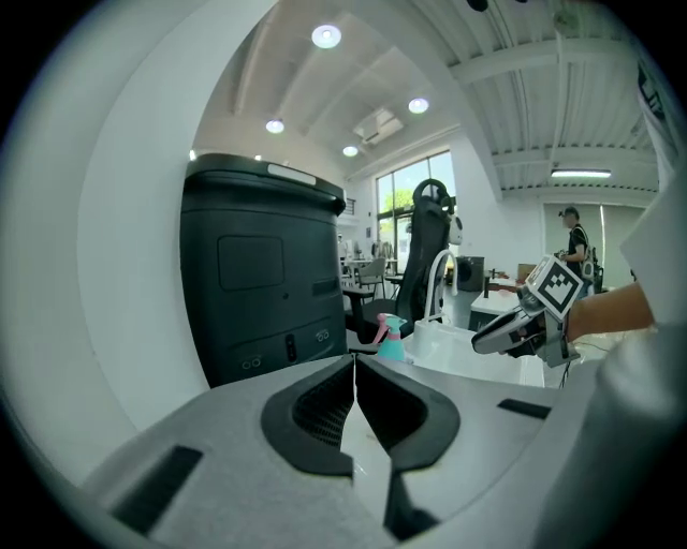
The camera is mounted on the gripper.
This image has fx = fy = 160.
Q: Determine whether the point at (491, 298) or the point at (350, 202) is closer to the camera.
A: point at (491, 298)
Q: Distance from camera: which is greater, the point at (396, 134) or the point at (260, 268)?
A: point at (396, 134)
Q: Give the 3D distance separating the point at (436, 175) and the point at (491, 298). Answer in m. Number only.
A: 4.8
